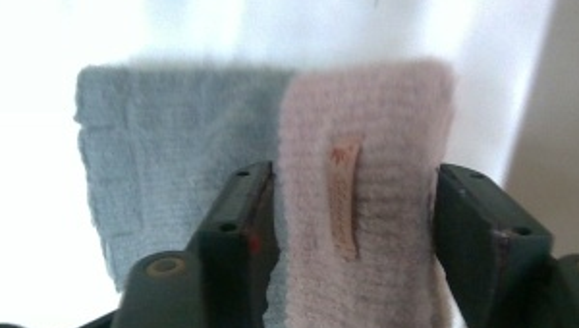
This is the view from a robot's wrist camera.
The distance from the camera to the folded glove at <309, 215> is 118 mm.
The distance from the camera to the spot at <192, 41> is 182 mm.
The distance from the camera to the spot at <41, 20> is 216 mm.
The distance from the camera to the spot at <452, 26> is 140 mm.
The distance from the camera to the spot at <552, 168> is 129 mm.
